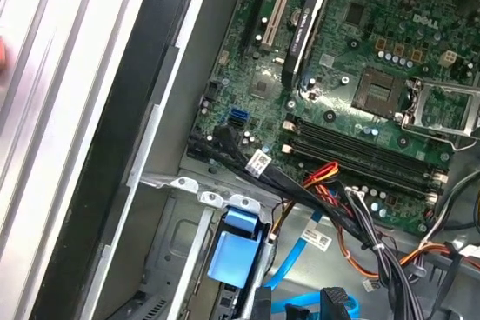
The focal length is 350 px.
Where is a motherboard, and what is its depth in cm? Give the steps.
Position in the image: (349, 64)
Edges: (227, 34), (478, 126)
Apparent size = √((478 − 227)² + (126 − 34)²) = 267 px
True size ≈ 24.9 cm
Distance = focal length × true size ÷ apparent size = 350 × 24.9 ÷ 267 = 32.6 cm
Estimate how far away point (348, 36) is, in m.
0.337
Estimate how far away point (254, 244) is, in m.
0.189
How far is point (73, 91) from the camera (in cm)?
34.6
